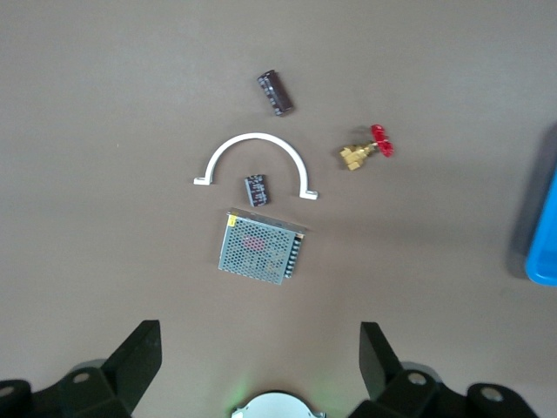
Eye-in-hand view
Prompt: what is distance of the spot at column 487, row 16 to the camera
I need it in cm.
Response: The camera is 47.1 cm from the spot at column 487, row 16.

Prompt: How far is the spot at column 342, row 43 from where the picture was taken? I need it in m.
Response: Roughly 0.492 m from the viewpoint.

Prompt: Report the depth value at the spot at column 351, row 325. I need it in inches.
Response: It's roughly 24.5 in from the lens.

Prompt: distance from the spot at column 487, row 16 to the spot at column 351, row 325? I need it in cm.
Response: Around 53.1 cm, point to point.

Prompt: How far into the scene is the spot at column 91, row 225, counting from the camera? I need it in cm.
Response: Maybe 59.7 cm.

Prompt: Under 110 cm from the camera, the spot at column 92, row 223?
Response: Yep

